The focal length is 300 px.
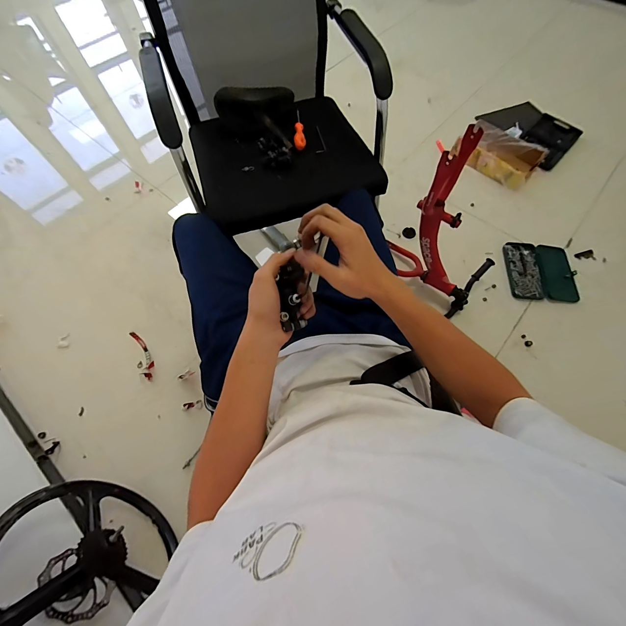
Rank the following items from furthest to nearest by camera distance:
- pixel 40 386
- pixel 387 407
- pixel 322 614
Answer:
pixel 40 386, pixel 387 407, pixel 322 614

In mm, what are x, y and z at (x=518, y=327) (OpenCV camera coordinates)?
(735, 52, 1067)

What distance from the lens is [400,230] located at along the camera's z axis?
4.175ft

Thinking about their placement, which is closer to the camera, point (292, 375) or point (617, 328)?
point (292, 375)

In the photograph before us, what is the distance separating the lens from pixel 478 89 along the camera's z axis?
165.6 centimetres

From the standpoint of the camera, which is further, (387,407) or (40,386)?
(40,386)

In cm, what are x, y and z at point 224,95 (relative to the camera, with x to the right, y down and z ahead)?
(-24.4, -59.7, 81.9)

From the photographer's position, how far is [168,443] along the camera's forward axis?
0.929 metres

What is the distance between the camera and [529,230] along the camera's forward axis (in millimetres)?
1379

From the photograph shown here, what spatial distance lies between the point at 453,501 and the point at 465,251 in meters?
1.172

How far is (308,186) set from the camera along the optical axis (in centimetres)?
77.9

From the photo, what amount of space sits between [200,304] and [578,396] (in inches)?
47.92

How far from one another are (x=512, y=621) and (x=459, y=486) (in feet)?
0.275

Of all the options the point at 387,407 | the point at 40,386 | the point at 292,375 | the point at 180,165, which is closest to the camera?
the point at 387,407

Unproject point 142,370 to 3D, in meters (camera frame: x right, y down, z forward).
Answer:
(-0.584, 0.197, 1.017)

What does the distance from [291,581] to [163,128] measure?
2.504ft

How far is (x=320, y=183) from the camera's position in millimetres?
787

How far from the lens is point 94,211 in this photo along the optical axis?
134.4 cm

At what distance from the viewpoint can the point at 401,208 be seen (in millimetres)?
1324

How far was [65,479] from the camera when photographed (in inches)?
34.30

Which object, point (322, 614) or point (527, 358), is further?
point (527, 358)

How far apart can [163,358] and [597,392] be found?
4.835 ft

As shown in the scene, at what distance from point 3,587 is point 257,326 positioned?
2.744ft
